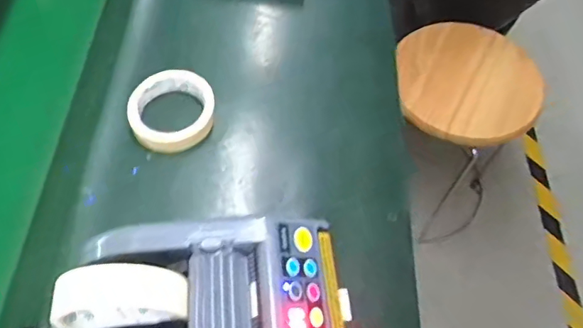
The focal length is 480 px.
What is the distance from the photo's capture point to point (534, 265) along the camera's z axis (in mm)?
1250

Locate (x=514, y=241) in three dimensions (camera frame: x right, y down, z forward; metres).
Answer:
(0.560, 0.193, 1.281)

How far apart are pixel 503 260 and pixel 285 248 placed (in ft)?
3.481

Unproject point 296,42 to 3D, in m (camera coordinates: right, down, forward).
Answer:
(0.006, -0.155, 0.610)

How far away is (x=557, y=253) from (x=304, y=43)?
0.982 meters

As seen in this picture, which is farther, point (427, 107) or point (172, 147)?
point (427, 107)

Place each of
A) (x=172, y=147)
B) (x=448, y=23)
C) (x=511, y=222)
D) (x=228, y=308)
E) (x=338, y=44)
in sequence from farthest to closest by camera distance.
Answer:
(x=511, y=222) → (x=448, y=23) → (x=338, y=44) → (x=172, y=147) → (x=228, y=308)

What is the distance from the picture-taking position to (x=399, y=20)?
41.33 inches

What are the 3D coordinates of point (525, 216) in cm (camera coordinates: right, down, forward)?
(59.8, 13.4, 130.0)

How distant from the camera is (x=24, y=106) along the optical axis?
58.3cm

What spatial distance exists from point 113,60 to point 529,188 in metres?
1.133

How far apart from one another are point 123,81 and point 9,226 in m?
0.213

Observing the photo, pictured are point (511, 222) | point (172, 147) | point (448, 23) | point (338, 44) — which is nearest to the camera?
point (172, 147)

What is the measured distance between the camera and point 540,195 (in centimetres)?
131.4

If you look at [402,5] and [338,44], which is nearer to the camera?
[338,44]

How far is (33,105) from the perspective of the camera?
0.586m

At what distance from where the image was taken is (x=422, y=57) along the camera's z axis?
1.036 metres

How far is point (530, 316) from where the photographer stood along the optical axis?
116.8cm

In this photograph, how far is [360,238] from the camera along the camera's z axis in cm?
53.2

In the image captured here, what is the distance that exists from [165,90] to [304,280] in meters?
0.315

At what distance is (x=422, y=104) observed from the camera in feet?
3.569

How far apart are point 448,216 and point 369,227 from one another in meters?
0.853

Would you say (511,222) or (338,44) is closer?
(338,44)
